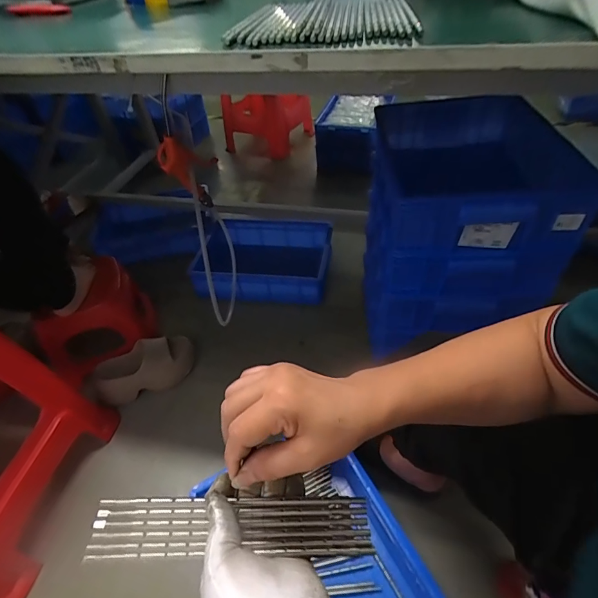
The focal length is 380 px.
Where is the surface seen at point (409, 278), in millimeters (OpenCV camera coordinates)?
(189, -36, 651)

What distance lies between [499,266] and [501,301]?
0.541 feet

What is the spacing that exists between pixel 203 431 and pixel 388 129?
806mm

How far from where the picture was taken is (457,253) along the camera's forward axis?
2.017 ft

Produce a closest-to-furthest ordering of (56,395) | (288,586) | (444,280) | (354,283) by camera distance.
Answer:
(288,586)
(444,280)
(56,395)
(354,283)

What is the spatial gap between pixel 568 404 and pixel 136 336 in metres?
0.910

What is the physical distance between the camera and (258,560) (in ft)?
0.848

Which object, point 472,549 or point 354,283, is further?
point 354,283

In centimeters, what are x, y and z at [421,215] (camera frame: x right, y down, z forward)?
(18.3, -12.5, 56.9)

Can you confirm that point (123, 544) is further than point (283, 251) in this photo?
No

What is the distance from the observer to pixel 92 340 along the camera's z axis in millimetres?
922

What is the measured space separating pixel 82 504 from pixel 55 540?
2.73 inches

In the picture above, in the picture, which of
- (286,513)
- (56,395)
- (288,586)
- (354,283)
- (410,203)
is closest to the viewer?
(288,586)

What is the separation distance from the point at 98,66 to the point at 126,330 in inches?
25.82

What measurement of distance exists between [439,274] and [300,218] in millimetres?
717

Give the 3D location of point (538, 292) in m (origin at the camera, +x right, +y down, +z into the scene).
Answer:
(0.476, -0.012, 0.756)

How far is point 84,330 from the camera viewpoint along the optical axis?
36.29 inches

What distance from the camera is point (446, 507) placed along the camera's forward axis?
72.9 centimetres

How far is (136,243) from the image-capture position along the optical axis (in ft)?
4.555

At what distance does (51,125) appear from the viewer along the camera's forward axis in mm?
1501

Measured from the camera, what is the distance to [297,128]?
7.037 feet

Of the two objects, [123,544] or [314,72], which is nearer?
[123,544]

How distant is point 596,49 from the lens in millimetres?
323
